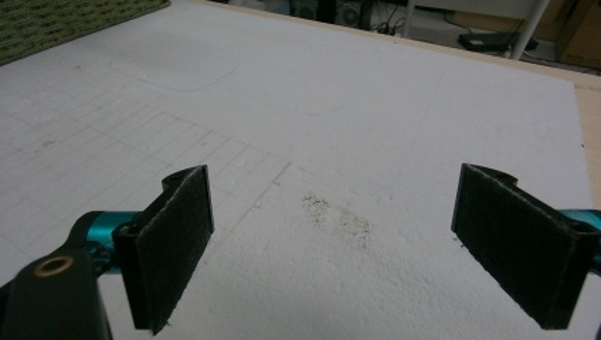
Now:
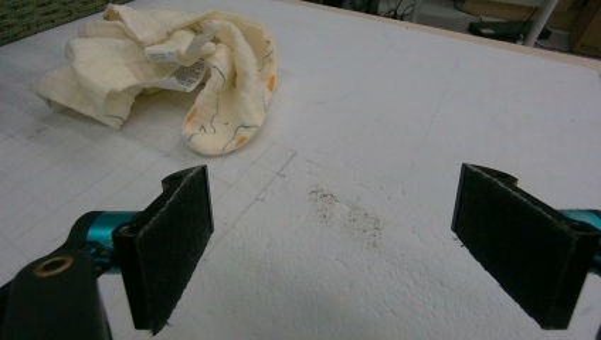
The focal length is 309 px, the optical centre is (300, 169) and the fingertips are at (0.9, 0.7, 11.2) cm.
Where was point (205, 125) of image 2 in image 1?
[203, 137]
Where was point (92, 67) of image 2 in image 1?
[98, 84]
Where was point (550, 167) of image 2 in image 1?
[528, 172]
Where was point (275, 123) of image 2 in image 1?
[270, 135]
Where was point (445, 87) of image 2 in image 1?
[431, 98]
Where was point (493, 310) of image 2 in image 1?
[473, 304]
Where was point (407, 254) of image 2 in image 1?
[394, 254]
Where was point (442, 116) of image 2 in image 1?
[428, 126]
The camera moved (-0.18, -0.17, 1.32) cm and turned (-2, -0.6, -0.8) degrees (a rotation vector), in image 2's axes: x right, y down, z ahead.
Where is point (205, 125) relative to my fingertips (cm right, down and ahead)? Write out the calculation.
In image 1: (203, 137)
Lens distortion: small
Corrected for the turn = (203, 137) rotated by (2, 0.6, 0.8) degrees = (207, 125)
Shift in x = 207 - 205 = 2 px, too small to triangulate
Estimated depth ≈ 22.1 cm
Right of the camera = (x - centre x) * depth / focal length = (205 - 300) * 22.1 / 309 = -6.8 cm
Down from the camera = (y - centre y) * depth / focal length = (125 - 169) * 22.1 / 309 = -3.1 cm
From the fingertips = (right, down, depth) - fingertips = (-6.8, -3.1, 22.1) - (0.9, 0.7, 11.2) = (-7.7, -3.8, 10.9) cm
Between the fingers? no
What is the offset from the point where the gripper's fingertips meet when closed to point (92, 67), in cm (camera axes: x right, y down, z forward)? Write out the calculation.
In image 1: (98, 84)
Lens distortion: small
Corrected for the turn = (98, 84) rotated by (2, 0.6, 0.8) degrees = (102, 70)
Shift in x = 102 - 92 = 10 px
Pixels from centre = 102 - 300 = -198 px
Depth = (focal length * move right - pixels from centre * move ahead) / shift = (309 * (-0.18) - (-198) * 1.32) / 10 = (-55.62 - (-261.36)) / 10 = 205.74 / 10 = 20.6 cm
Right of the camera ≈ -14.0 cm
Down from the camera ≈ -6.9 cm
From the fingertips = (right, down, depth) - fingertips = (-14.0, -6.9, 20.6) - (0.9, 0.7, 11.2) = (-14.9, -7.6, 9.4) cm
Between the fingers? no
